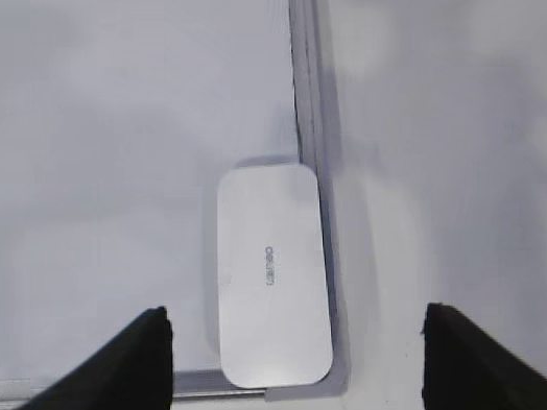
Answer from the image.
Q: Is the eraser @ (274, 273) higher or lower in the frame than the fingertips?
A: higher
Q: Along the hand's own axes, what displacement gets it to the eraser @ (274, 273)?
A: left by 9 mm; down by 68 mm; forward by 154 mm
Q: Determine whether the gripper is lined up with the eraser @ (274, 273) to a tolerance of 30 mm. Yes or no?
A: no
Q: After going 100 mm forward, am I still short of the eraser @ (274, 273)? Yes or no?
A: yes
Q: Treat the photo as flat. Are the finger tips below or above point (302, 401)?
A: above
